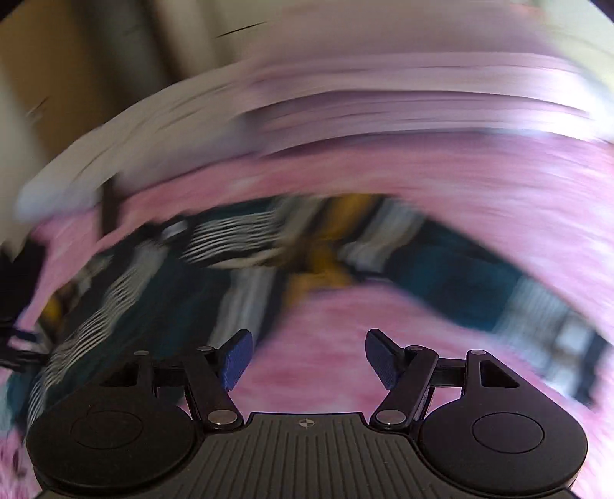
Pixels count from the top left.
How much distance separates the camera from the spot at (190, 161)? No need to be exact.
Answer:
approximately 56 cm
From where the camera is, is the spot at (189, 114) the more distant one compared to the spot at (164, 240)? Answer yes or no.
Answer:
yes
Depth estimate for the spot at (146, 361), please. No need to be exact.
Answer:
approximately 8 cm
